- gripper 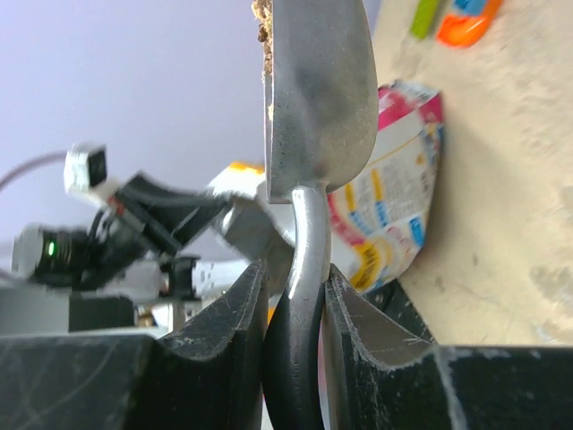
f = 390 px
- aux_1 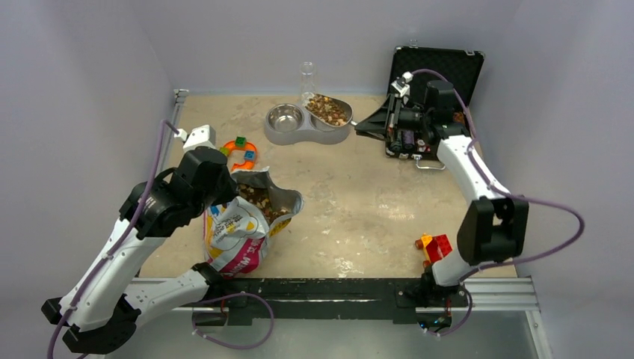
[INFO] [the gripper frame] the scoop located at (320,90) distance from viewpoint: 12.3 cm
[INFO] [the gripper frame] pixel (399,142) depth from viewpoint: 46.6 cm
